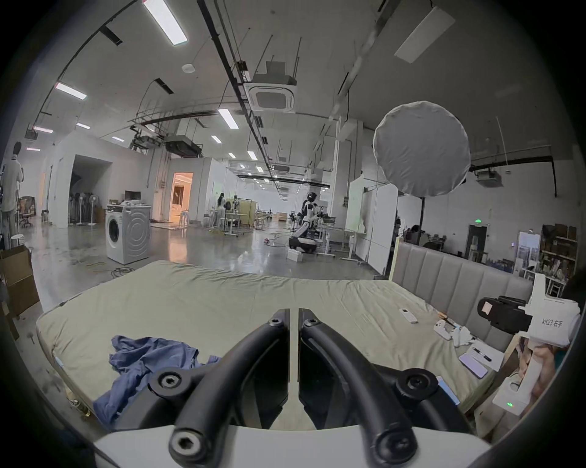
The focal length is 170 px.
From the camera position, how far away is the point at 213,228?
19.875ft

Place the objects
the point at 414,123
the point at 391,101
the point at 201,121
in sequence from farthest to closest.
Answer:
the point at 201,121 → the point at 391,101 → the point at 414,123

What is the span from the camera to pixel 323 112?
5658mm

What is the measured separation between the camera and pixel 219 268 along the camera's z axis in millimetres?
2562

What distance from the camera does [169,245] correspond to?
11.032 feet

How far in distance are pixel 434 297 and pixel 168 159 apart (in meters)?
9.205

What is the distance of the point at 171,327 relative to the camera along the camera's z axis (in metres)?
0.489

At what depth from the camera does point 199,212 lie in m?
6.595

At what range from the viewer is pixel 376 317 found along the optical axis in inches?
30.03

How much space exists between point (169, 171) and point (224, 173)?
2668mm

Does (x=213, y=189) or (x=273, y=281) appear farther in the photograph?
(x=213, y=189)

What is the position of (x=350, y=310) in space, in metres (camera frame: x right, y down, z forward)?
(0.301, 0.399, 0.836)

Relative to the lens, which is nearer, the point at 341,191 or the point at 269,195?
the point at 341,191

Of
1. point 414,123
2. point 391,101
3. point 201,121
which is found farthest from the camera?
point 201,121

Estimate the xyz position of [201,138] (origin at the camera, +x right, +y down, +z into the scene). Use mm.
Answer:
(-4191, -4398, 6457)

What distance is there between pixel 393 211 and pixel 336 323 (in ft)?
8.800

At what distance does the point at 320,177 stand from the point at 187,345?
8.228 metres

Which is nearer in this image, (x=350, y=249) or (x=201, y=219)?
(x=350, y=249)

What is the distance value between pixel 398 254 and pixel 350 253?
290.9cm

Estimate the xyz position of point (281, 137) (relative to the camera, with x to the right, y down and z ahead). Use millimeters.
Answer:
(-598, -4927, 7942)

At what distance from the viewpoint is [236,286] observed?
38.22 inches

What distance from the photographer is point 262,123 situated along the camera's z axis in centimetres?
690.1

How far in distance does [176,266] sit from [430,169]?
2.114 metres
